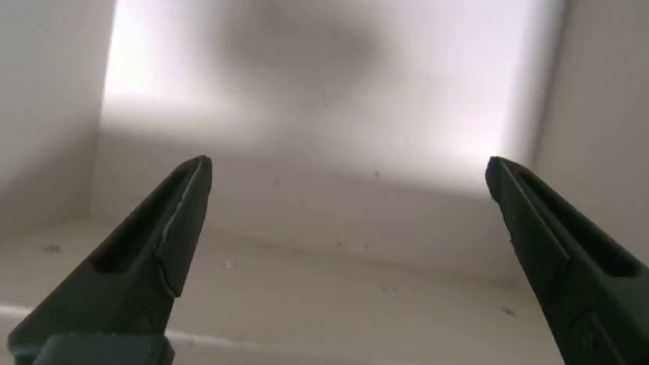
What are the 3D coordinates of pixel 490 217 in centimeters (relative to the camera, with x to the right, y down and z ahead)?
(13.1, 2.7, 28.8)

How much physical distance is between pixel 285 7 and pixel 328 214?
0.523ft

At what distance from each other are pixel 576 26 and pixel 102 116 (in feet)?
1.111

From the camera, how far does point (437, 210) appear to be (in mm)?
287

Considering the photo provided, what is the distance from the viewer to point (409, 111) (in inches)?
10.93

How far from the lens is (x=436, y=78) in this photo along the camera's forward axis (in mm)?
275

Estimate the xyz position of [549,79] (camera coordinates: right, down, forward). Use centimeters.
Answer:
(16.3, -7.5, 26.2)

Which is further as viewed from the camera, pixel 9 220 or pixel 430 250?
pixel 430 250

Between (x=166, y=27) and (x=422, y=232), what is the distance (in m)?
0.248

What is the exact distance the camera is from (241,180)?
282mm

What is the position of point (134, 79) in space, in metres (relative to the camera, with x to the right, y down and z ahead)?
(-0.140, -0.076, 0.267)

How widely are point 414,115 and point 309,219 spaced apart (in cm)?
11.4

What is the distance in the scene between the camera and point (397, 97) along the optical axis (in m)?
0.276

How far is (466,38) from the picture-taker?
0.890 feet

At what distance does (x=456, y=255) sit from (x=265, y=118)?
7.25 inches

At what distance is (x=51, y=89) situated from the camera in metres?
0.219

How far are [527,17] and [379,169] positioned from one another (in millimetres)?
158

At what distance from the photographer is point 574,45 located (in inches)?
9.35

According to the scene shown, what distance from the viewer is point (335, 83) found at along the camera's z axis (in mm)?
274
